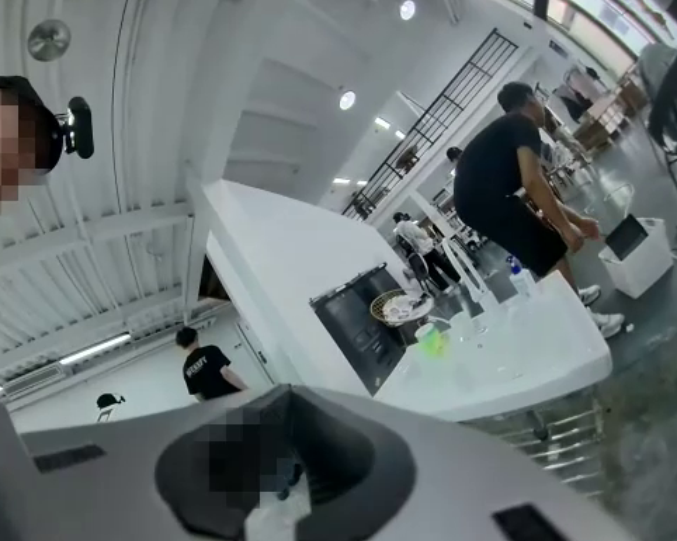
1. What is the range offset of the spot at (408, 148) behind the spot at (149, 248) (m)? Return JSON.
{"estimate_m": 4.16}
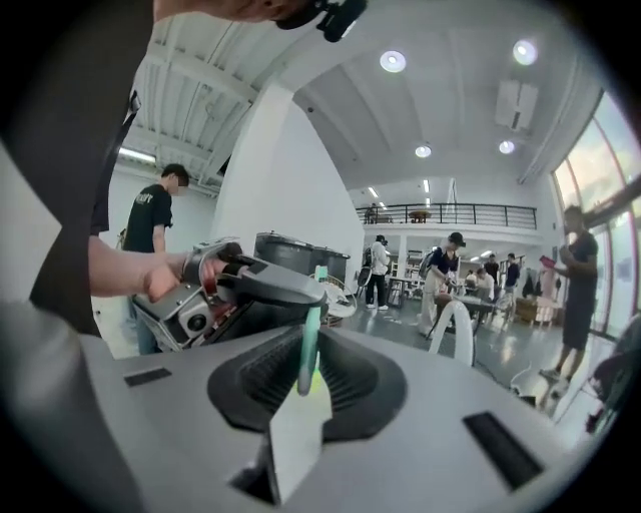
2. What is the range offset of the spot at (371, 155) behind the spot at (201, 166) (m)? Return JSON.
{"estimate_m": 2.94}
